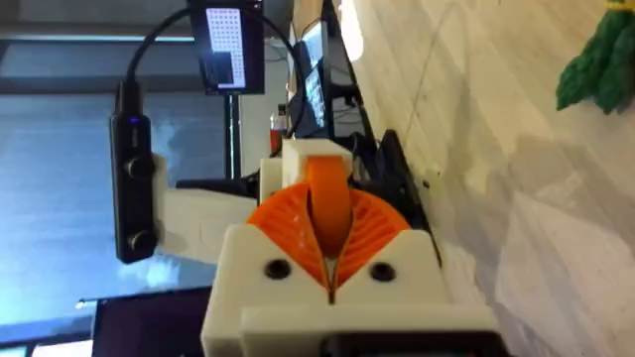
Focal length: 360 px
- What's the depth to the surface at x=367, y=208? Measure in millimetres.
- 175 mm
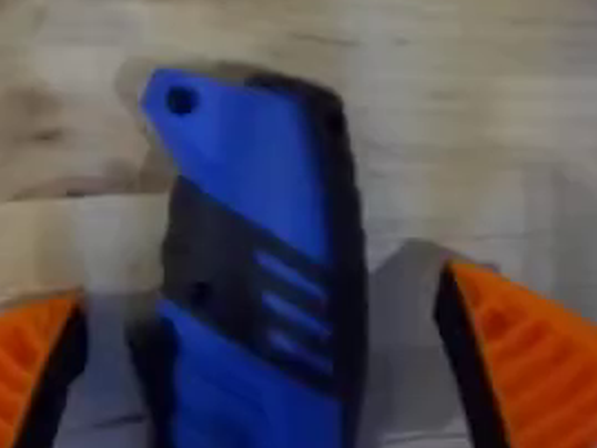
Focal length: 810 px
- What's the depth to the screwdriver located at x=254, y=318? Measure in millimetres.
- 176 mm
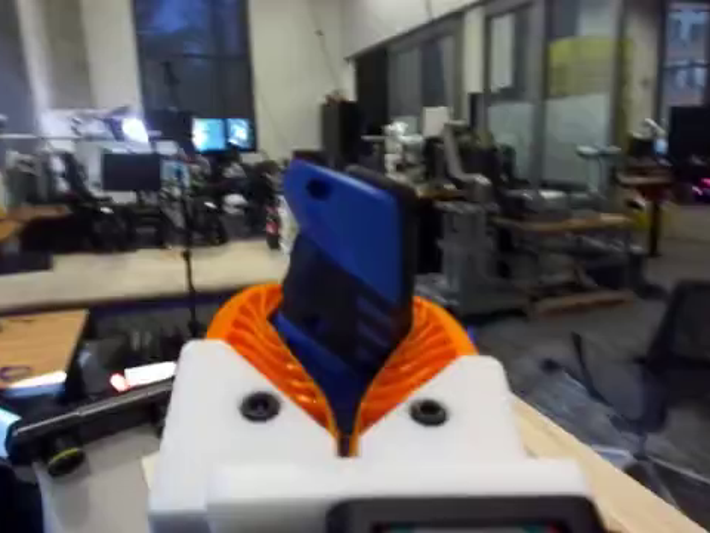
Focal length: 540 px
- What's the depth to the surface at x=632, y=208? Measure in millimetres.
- 4925 mm
